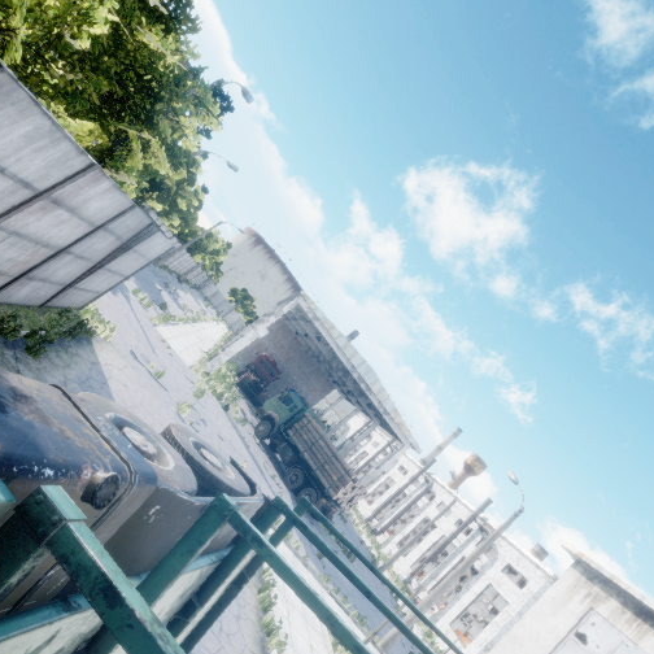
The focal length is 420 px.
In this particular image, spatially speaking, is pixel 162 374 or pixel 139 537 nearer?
pixel 139 537

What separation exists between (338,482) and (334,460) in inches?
53.9

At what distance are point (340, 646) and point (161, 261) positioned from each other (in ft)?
140

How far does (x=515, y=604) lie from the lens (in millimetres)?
33496

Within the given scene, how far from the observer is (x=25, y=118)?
5.24 m

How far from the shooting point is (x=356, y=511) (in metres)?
54.3

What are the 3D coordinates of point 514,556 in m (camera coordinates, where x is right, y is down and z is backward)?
(17.60, 21.43, -37.33)

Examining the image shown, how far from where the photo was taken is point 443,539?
46256 millimetres

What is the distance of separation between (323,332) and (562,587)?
62.4ft

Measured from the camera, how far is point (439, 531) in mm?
46392

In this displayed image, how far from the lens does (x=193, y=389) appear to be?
21314 millimetres

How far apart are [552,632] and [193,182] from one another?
38546 millimetres

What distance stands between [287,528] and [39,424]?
12.8 feet

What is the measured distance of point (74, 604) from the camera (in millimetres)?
2086

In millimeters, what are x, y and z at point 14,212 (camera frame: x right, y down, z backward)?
(-4791, -1770, -6840)

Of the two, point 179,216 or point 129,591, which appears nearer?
point 129,591

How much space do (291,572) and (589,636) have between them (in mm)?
17199

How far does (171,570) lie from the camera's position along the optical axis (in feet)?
8.16

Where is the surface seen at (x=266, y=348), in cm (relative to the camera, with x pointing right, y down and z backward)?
(-672, 249, -4821)

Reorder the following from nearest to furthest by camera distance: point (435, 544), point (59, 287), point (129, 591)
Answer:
point (129, 591) < point (59, 287) < point (435, 544)

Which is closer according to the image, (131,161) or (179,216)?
(131,161)

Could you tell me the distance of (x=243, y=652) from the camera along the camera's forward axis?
27.9ft

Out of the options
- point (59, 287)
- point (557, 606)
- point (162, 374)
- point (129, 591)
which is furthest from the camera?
point (162, 374)
